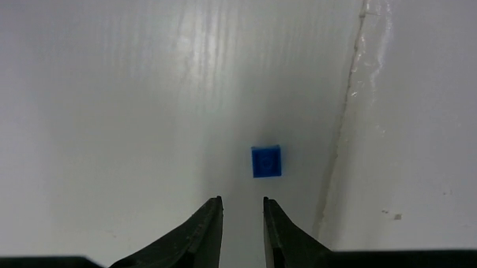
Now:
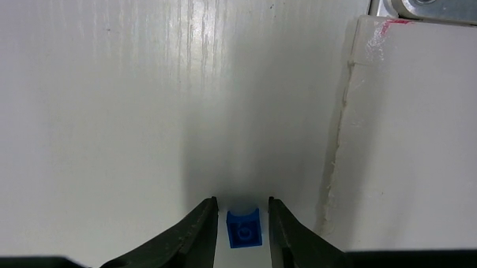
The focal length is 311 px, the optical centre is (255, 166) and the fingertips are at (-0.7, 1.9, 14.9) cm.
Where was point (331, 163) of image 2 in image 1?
[343, 102]
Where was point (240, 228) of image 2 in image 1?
[263, 158]
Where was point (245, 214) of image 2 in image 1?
[266, 147]
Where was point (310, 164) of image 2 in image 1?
[324, 104]
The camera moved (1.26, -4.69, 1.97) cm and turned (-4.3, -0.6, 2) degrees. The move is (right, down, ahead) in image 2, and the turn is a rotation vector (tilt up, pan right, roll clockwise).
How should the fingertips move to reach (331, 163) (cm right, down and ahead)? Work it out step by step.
Same point in image 1: (343, 102)
Lens distortion: small
With the camera's turn undone = (343, 102) rotated by (4.3, 0.6, -2) degrees = (345, 74)
Disparity in y = 74 - 163 = -89 px
Pixels from centre = 74 - 166 = -92 px
Depth = (focal length × move down - pixels from centre × move ahead) / disparity = (311 × (-4.69) - (-92) × 1.97) / (-89) = (-1458.59 - (-181.24)) / (-89) = -1277.35 / (-89) = 14.4 cm
Right of the camera = (x - centre x) × depth / focal length = (331 - 255) × 14.4 / 311 = 3.5 cm
Down from the camera = (y - centre y) × depth / focal length = (163 - 166) × 14.4 / 311 = -0.1 cm
From the fingertips = (right, down, depth) - fingertips = (3.5, -0.1, 14.4) - (-0.7, 1.9, 14.9) = (4.2, -2.0, -0.5) cm
Would the fingertips close on that exact spot? maybe
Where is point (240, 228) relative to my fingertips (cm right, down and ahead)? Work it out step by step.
Same point in image 1: (263, 158)
Lens distortion: small
With the camera's turn undone = (263, 158) rotated by (4.3, 0.6, -2) degrees = (266, 134)
Disparity in y = 134 - 228 = -94 px
Pixels from centre = 134 - 166 = -32 px
Depth = (focal length × move down - pixels from centre × move ahead) / disparity = (311 × (-4.69) - (-32) × 1.97) / (-94) = (-1458.59 - (-63.04)) / (-94) = -1395.55 / (-94) = 14.8 cm
Right of the camera = (x - centre x) × depth / focal length = (240 - 255) × 14.8 / 311 = -0.7 cm
Down from the camera = (y - centre y) × depth / focal length = (228 - 166) × 14.8 / 311 = 3.0 cm
From the fingertips = (right, down, depth) - fingertips = (-0.7, 3.0, 14.8) - (-0.7, 1.9, 14.9) = (0.0, 1.1, -0.1) cm
Would the fingertips close on that exact spot? yes
